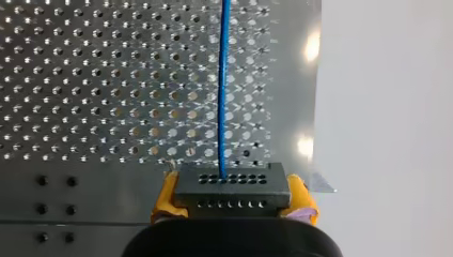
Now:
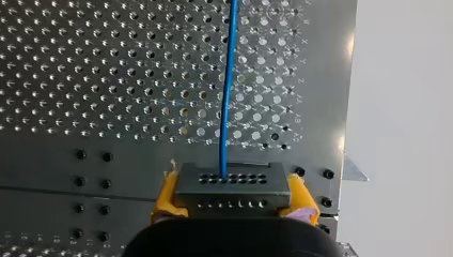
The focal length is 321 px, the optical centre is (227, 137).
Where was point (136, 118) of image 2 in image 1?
[102, 139]
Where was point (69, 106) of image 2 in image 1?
[28, 129]
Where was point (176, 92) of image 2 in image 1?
[145, 112]
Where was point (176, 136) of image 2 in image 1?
[146, 157]
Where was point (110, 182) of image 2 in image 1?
[76, 208]
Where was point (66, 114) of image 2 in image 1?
[25, 137]
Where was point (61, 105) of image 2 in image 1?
[19, 128]
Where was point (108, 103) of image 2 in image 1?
[71, 125]
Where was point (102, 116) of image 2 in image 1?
[64, 138]
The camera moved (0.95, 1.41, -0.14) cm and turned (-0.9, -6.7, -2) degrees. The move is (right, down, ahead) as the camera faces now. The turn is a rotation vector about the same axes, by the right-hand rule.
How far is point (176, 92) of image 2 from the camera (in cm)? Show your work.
Match in image 1: (145, 112)
Lens distortion: small
Corrected for the turn = (145, 112) rotated by (0.9, 6.7, 2) degrees = (185, 105)
Parallax in y = 105 − 92 = 13 px
Pixels from centre = 105 − 137 = -32 px
Depth = (focal length × move down − pixels from centre × move ahead) / parallax = (321 × 1.41 − (-32) × (-0.14)) / 13 = (452.61 − 4.48) / 13 = 448.13 / 13 = 34.5 cm
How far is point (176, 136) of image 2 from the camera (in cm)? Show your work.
Match in image 1: (146, 157)
Lens distortion: small
Corrected for the turn = (146, 157) rotated by (0.9, 6.7, 2) degrees = (184, 149)
Parallax in y = 149 − 136 = 13 px
Pixels from centre = 149 − 137 = 12 px
Depth = (focal length × move down − pixels from centre × move ahead) / parallax = (321 × 1.41 − 12 × (-0.14)) / 13 = (452.61 − (-1.68)) / 13 = 454.29 / 13 = 34.9 cm
